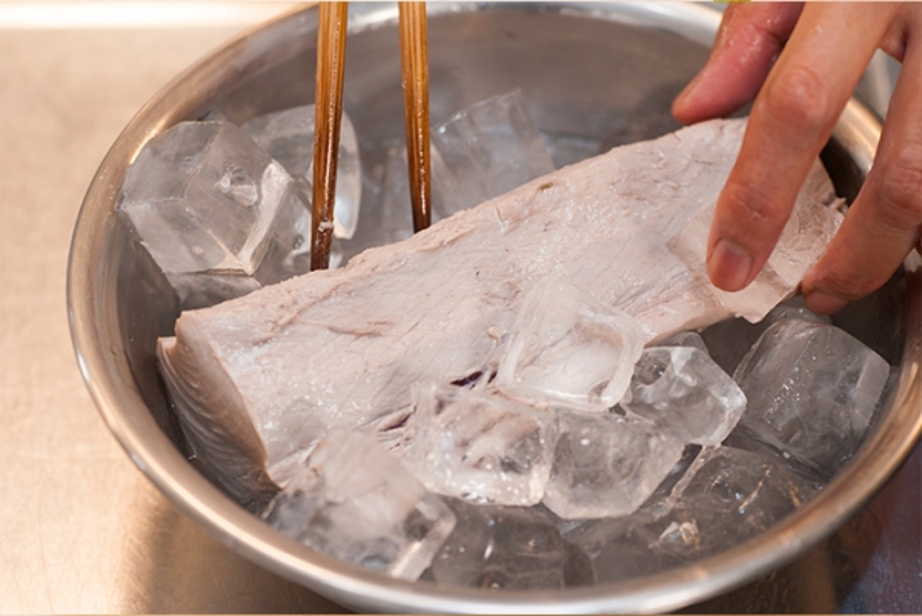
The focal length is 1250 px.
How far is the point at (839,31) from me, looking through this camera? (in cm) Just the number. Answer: 27.9
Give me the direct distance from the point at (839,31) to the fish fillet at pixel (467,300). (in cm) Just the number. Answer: 11.4
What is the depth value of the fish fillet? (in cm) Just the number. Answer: 33.0
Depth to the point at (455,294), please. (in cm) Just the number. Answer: 33.0
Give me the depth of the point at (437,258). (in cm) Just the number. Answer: 33.4
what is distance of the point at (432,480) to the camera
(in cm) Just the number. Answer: 29.3
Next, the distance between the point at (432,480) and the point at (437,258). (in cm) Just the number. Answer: 6.7
